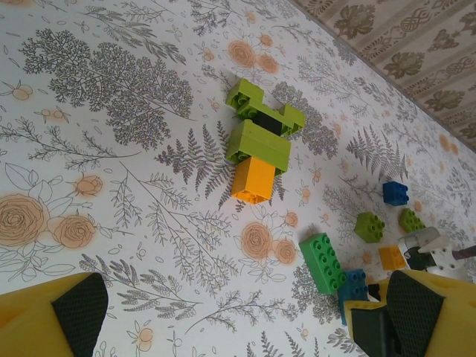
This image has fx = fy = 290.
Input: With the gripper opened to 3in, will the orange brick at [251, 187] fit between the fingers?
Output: yep
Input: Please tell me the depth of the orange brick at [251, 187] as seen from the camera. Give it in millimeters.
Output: 294mm
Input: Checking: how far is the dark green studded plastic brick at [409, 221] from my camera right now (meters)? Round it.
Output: 0.45m
